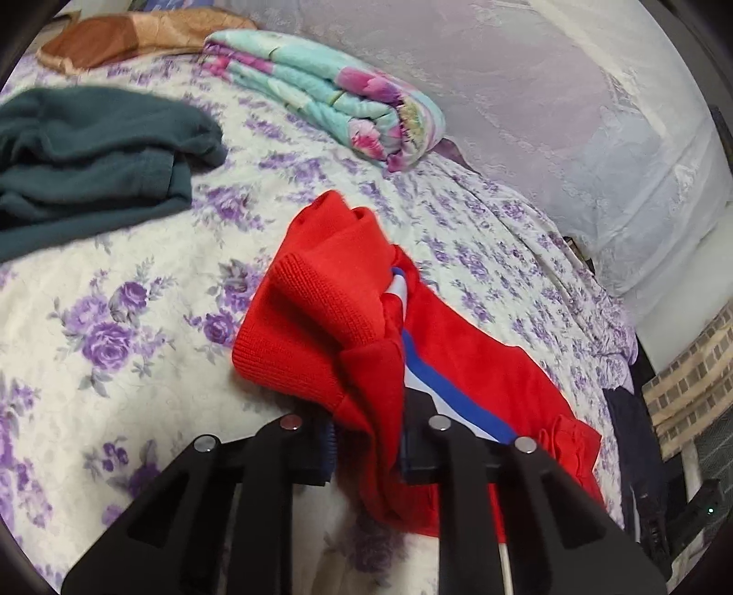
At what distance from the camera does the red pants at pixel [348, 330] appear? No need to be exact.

0.08 m

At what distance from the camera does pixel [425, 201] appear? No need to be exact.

0.40 m

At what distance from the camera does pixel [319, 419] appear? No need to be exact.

0.08 m

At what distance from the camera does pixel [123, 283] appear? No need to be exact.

0.09 m

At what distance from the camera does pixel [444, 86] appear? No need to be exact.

0.56 m

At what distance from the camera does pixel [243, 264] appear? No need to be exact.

0.14 m

